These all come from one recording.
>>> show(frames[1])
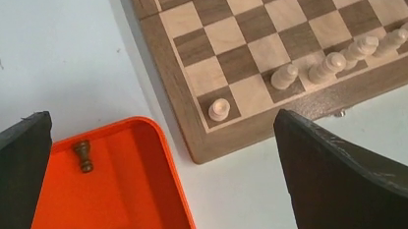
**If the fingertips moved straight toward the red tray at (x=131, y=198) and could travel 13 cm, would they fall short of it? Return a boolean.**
true

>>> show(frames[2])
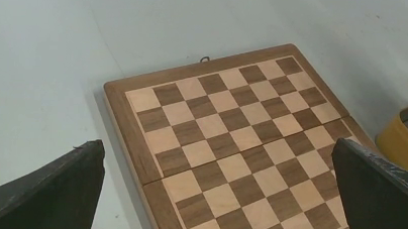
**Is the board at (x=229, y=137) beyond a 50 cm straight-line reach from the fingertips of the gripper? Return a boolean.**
false

